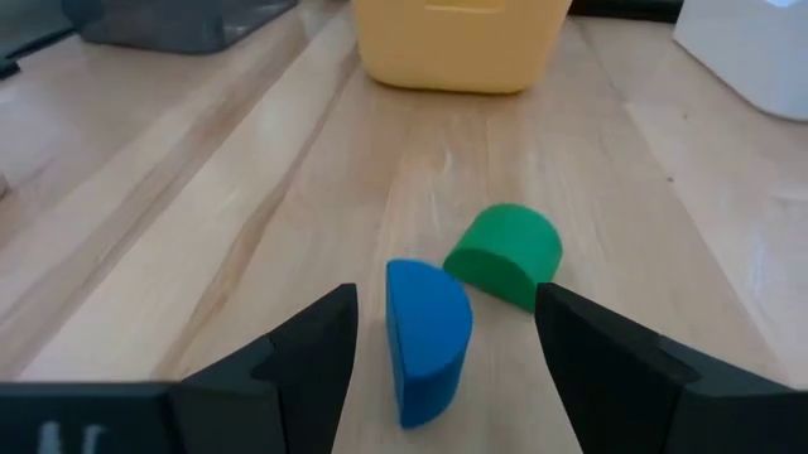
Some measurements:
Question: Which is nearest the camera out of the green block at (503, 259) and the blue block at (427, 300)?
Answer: the blue block

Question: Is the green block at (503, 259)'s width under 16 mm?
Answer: no

